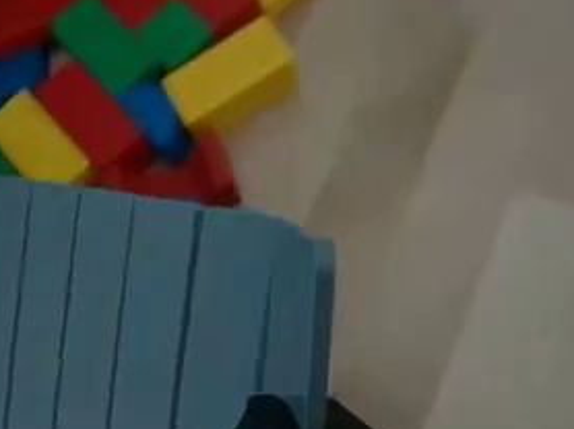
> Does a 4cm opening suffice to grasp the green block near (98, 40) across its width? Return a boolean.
true
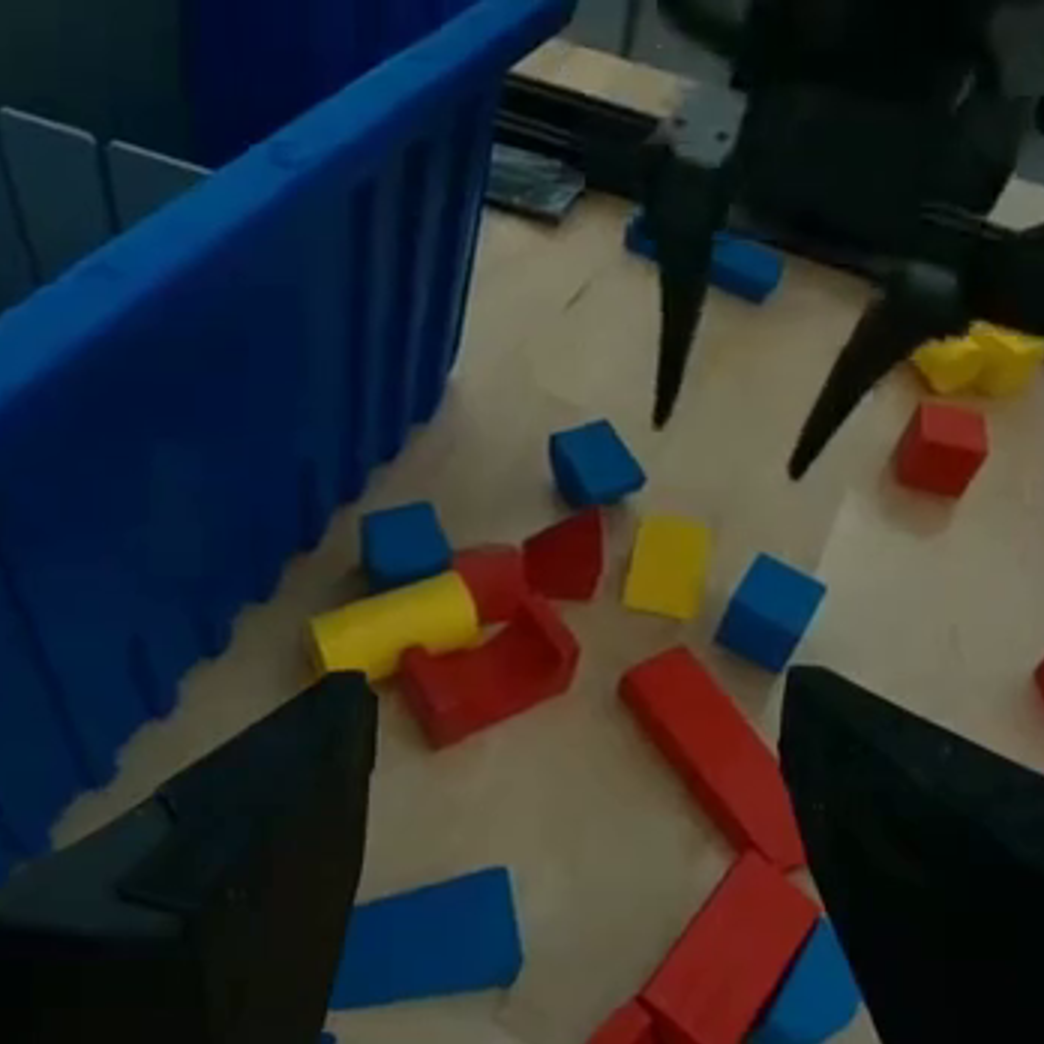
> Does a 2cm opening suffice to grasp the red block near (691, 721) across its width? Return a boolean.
false
